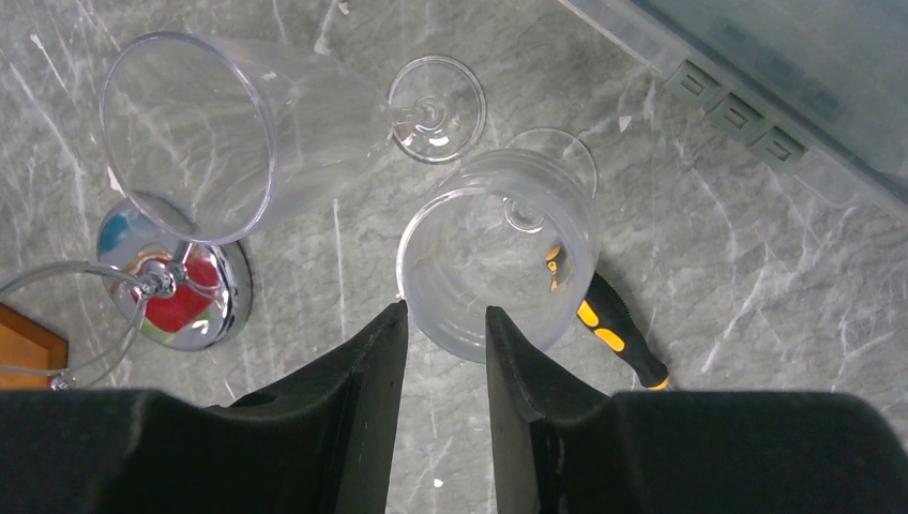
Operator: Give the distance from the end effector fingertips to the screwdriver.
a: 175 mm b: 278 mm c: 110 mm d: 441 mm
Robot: a
